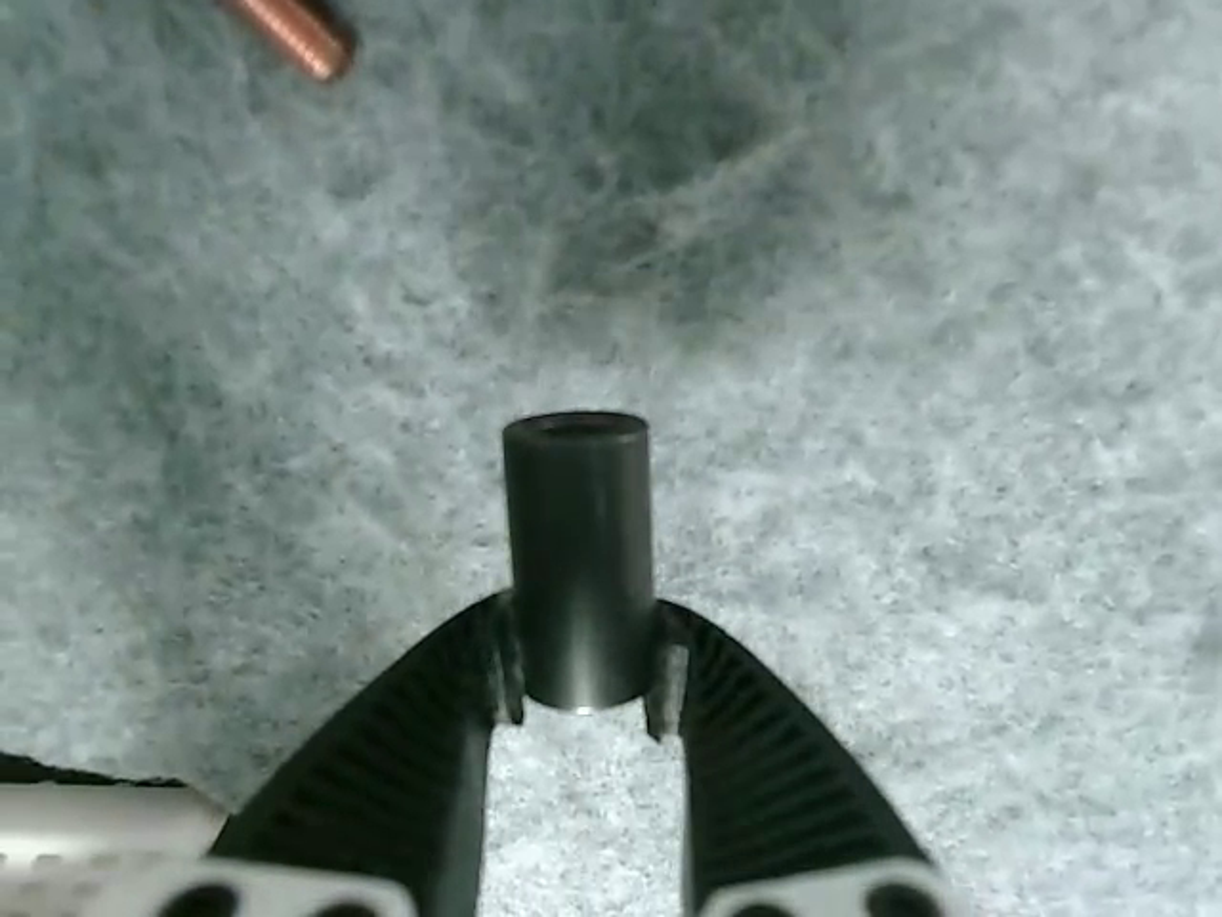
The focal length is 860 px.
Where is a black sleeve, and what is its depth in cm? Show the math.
Pixel: (579, 551)
Opposite edges: (574, 411), (590, 709)
Span in the image = √((590 − 574)² + (709 − 411)²) = 298 px
Physical span ≈ 4.0 cm
Depth = focal length × physical span ÷ span in the image = 860 × 4.0 ÷ 298 = 11.5 cm
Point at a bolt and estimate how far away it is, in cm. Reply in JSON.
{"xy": [296, 33], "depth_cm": 13.1}
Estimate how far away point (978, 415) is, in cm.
16.2
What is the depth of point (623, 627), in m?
0.114
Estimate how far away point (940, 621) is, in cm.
17.6
